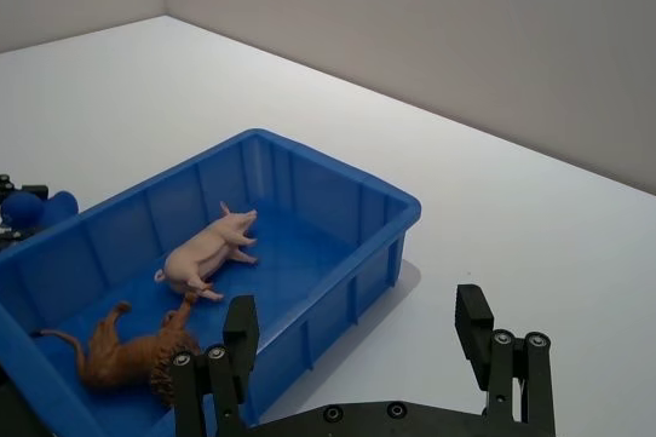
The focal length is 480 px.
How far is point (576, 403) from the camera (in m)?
0.293
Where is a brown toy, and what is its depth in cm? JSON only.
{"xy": [115, 363], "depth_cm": 27.8}
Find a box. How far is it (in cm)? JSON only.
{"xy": [329, 229], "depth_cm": 40.9}
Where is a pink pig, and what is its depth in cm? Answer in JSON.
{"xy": [193, 263], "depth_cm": 34.4}
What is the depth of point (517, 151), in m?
0.528
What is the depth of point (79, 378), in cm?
29.5
